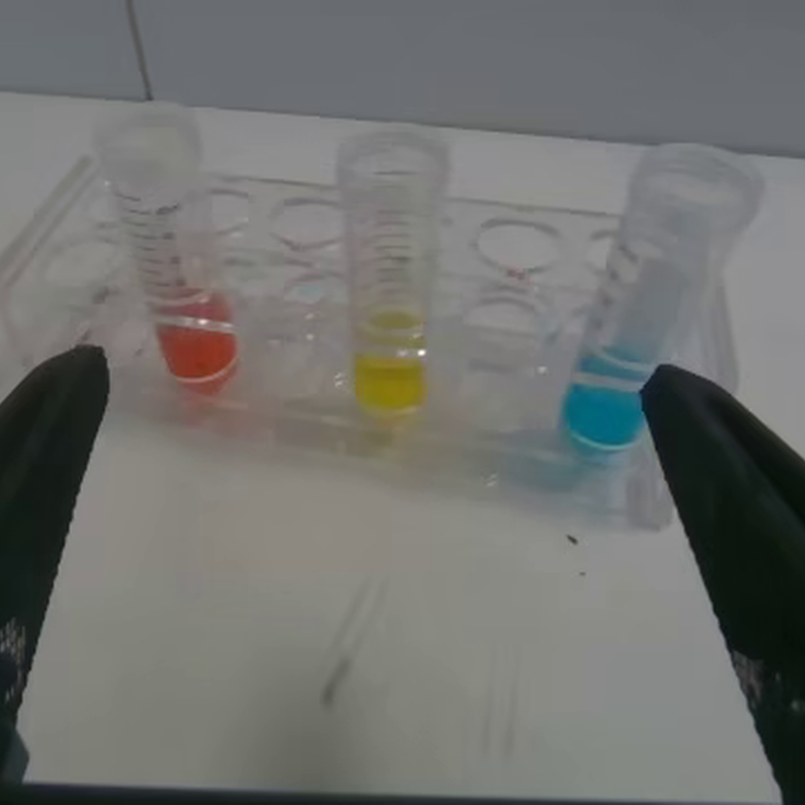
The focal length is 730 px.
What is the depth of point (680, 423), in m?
0.11
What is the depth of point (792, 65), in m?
0.36
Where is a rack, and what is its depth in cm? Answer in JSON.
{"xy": [273, 235], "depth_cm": 25.7}
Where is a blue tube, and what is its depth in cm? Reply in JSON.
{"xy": [645, 302], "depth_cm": 19.9}
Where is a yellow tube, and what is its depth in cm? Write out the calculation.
Location: (392, 282)
Edges: (347, 277), (434, 277)
Apparent size = 434 − 347 = 87 px
Real size ≈ 2.8 cm
Depth = focal length × real size / apparent size = 730 × 2.8 / 87 = 23.5 cm
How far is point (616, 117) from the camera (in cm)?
40.4
